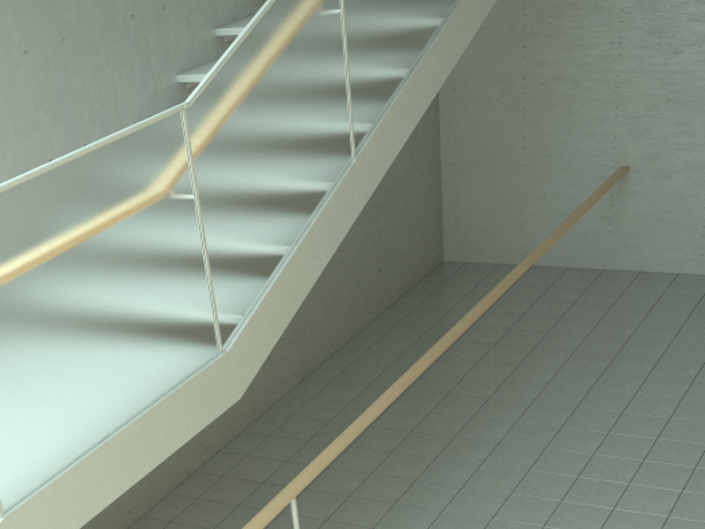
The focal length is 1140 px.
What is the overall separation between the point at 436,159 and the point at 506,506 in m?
4.78

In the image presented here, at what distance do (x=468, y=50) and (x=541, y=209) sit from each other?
1.41m

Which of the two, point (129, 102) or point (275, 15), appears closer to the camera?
point (275, 15)

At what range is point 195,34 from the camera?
7816 millimetres

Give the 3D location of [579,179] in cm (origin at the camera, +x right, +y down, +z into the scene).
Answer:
(192, -64, 1081)

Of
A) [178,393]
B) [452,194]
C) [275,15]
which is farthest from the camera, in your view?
[452,194]

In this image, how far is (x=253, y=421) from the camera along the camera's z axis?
8.58 metres

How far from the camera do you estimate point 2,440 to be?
4.04 meters

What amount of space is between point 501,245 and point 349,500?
448cm

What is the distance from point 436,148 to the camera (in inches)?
442

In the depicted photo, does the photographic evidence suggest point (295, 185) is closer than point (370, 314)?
Yes

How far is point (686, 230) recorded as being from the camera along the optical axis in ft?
34.5

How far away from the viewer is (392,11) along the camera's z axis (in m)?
6.66

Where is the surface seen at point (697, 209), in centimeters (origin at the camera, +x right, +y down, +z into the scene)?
(284, -39, 1043)

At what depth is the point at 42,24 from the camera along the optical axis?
21.6ft

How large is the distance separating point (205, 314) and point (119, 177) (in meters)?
0.78

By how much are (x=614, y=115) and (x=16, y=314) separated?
288 inches

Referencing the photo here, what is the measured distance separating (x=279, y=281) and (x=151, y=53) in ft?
7.37

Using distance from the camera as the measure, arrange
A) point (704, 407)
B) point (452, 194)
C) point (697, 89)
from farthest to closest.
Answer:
point (452, 194)
point (697, 89)
point (704, 407)

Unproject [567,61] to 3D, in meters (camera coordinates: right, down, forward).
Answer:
(1.72, -1.51, 10.60)

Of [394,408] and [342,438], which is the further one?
[394,408]

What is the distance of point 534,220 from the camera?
11.1 m

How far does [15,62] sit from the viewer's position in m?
6.39
